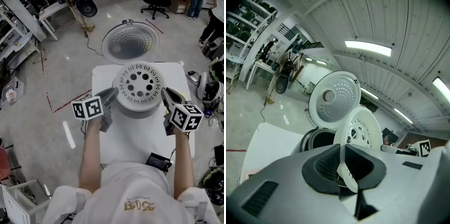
[request] What's the distance between the spot at [393, 78] and the spot at [321, 131] in meters?
[reply] 2.70 m.
[request] Let me know the depth of the spot at [394, 97]. Measure in meters.
[reply] 2.52 m.
[request] Give me the depth of the spot at [393, 78]. Measure in meters.
[reply] 1.66 m.
[request] Which lies at a shorter distance from the camera: the spot at [400, 123] or the spot at [331, 55]?
[reply] The spot at [331, 55].
[request] Say how far the spot at [354, 70] is from the spot at [396, 69]. Measure in meters.
[reply] 2.21 m.
[request] depth of the spot at [396, 69]
Measure in meters.
[reply] 1.30 m.
[request] Camera-wise, the spot at [321, 131] or the spot at [354, 70], which is closer?
[reply] The spot at [321, 131].
